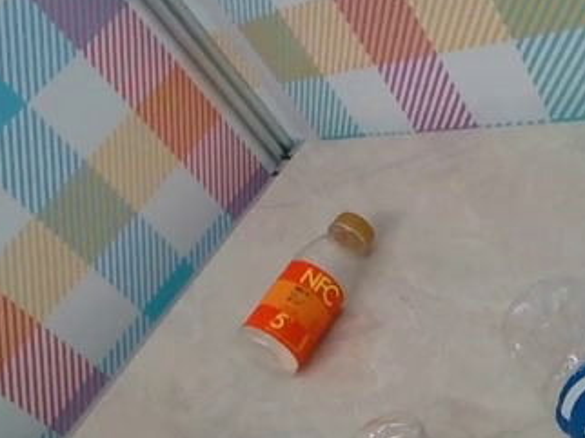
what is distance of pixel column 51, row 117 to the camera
Its depth is about 830 mm.
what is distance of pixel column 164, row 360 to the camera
Its depth is about 750 mm.
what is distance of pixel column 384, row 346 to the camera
Its depth is about 556 mm.
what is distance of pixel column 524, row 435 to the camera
Its depth is about 418 mm.
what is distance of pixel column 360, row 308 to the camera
Its depth is about 610 mm.
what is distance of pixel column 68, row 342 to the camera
Its depth is about 845 mm.
